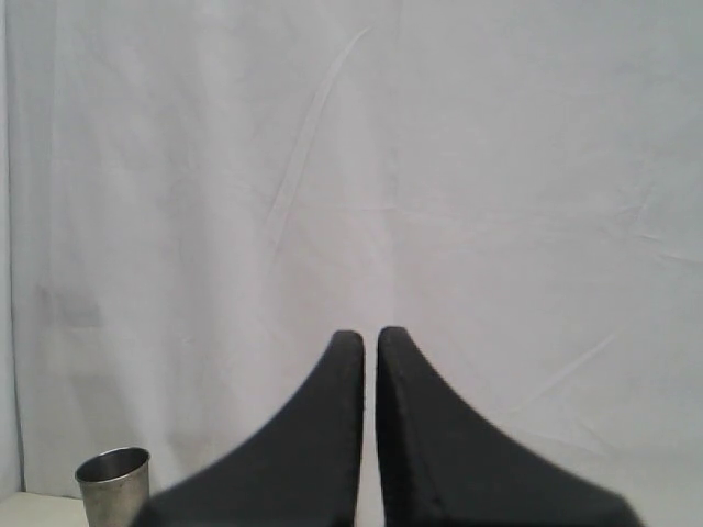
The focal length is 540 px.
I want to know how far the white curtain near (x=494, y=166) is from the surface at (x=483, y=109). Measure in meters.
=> Around 0.067 m.
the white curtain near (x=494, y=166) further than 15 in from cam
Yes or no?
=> Yes.
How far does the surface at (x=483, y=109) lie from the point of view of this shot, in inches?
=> Around 24.7 in.
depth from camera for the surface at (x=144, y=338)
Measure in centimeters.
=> Roughly 79.5 cm.
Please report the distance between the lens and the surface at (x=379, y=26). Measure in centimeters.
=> Around 63.7 cm.
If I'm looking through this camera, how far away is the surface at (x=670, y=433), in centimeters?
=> That's 61.4 cm.
